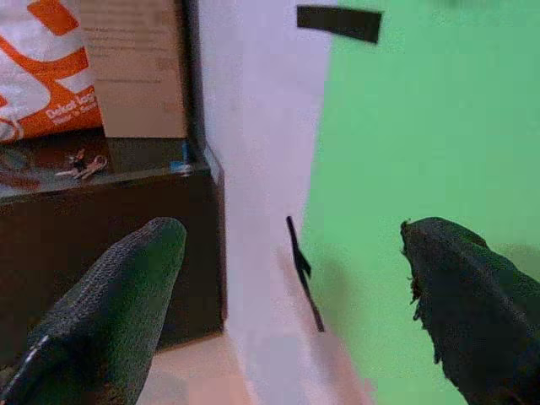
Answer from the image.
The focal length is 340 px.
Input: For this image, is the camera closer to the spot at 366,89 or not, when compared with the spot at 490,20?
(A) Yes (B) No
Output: (B) No
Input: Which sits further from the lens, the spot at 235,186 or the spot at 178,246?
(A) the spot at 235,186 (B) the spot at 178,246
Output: (A) the spot at 235,186
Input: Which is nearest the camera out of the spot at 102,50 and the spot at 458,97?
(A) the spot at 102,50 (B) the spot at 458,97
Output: (B) the spot at 458,97
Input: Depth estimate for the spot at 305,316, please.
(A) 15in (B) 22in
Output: (A) 15in
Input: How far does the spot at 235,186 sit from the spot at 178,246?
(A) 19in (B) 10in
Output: (A) 19in
